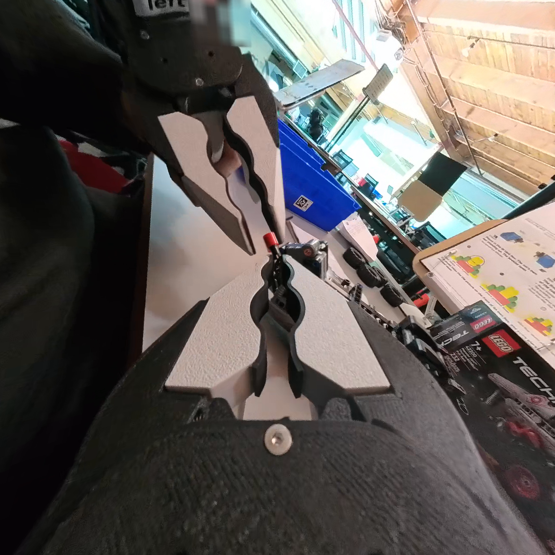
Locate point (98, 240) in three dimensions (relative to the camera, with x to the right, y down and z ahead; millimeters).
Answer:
(-145, -30, 188)

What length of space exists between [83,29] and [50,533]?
0.343m

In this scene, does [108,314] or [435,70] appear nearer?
[108,314]

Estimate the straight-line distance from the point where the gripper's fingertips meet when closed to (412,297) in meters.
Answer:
0.985

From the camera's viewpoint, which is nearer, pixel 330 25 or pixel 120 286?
pixel 120 286

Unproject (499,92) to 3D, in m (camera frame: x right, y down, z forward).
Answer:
(3.693, -3.068, 3.871)

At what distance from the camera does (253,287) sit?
0.102 m

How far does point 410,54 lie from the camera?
15.126 ft

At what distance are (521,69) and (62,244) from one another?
6136mm

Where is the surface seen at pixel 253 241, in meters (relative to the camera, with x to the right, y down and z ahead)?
(-0.034, -0.052, 0.332)

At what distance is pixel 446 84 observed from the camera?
16.240ft

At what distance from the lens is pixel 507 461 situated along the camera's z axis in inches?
12.05

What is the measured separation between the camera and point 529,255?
47.3cm

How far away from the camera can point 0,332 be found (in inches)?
4.54

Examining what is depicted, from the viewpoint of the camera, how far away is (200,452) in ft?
0.156

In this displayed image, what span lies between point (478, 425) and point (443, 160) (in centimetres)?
203.8

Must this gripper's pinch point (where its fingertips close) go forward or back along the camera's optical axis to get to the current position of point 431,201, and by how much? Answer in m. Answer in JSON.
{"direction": "forward", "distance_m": 1.685}

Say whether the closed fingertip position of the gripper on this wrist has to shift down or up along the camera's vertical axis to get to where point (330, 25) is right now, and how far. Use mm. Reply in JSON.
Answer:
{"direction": "up", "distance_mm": 4849}

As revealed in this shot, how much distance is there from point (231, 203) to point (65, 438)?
15.9cm

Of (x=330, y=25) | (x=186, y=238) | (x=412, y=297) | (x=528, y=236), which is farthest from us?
(x=330, y=25)

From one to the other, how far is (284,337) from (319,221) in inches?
17.02

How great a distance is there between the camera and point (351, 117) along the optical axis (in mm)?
3370

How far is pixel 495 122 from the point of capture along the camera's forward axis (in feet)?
15.796

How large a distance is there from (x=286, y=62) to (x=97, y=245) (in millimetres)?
6417

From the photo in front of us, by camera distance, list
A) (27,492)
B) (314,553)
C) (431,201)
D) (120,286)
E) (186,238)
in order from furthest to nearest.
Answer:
(431,201) → (186,238) → (120,286) → (27,492) → (314,553)

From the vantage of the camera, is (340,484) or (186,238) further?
(186,238)

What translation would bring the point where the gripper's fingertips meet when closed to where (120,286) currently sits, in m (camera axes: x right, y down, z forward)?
(-0.118, 0.021, 0.022)
